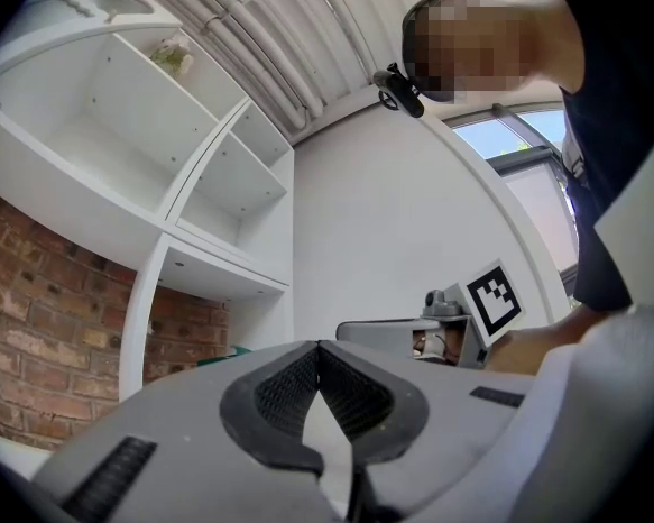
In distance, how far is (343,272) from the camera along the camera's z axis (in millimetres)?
767

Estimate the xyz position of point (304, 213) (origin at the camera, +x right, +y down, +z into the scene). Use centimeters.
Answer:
(-14.2, -30.4, 104.2)

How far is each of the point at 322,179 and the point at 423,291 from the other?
0.939 m

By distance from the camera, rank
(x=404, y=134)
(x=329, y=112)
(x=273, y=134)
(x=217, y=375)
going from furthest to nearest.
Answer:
(x=329, y=112) > (x=404, y=134) > (x=273, y=134) > (x=217, y=375)

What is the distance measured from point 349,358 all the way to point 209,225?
0.618m

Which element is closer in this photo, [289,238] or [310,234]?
[289,238]

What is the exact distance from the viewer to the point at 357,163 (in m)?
1.004

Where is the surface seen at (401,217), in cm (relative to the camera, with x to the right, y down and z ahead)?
(34.3, -20.2, 73.6)

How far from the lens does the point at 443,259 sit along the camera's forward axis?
59.0 centimetres

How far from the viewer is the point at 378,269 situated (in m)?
0.698

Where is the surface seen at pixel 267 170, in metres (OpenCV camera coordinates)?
(-0.183, -0.285, 0.465)

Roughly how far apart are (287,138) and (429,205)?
124.6 centimetres

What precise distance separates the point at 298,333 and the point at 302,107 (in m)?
1.906

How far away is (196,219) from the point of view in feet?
1.505

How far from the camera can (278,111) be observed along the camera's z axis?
1.034 meters

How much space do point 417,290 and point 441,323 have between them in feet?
1.708

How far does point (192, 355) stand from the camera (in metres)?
0.388

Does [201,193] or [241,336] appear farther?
[201,193]

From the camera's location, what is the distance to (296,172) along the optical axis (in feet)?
4.256

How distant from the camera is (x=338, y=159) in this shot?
3.643 ft

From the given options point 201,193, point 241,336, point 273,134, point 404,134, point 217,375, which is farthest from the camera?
point 404,134

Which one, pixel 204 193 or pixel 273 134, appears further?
pixel 273 134

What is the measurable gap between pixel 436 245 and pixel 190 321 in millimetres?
920
